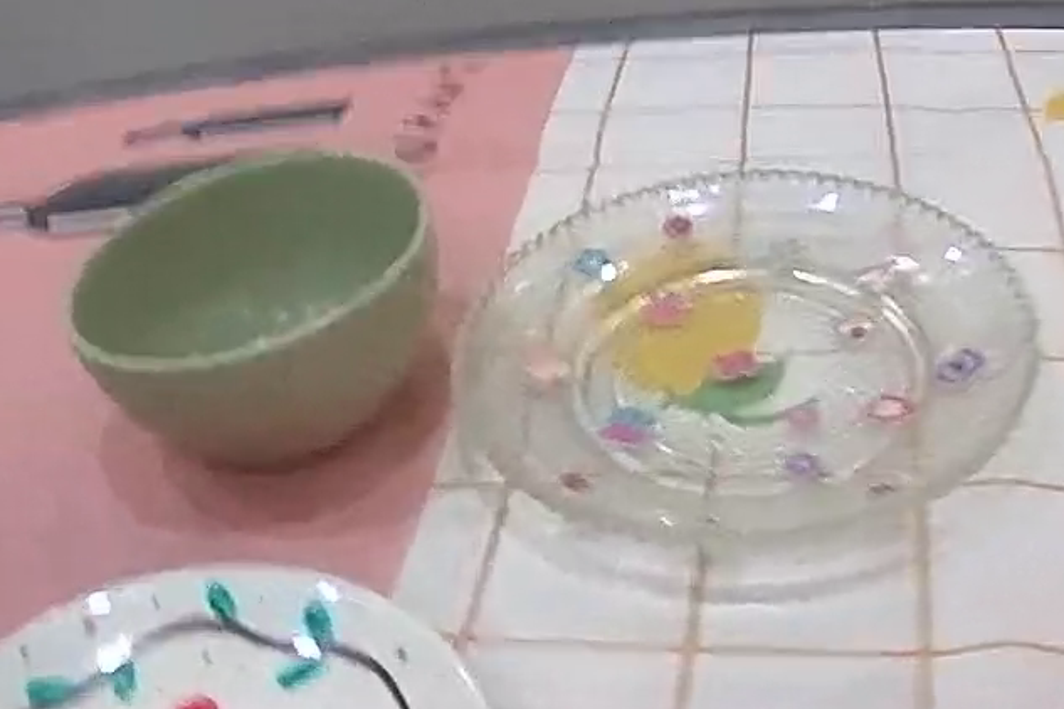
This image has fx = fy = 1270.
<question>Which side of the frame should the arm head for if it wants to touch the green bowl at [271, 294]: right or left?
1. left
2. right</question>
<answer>1.</answer>
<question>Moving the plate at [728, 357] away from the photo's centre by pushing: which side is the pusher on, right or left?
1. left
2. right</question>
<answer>1.</answer>
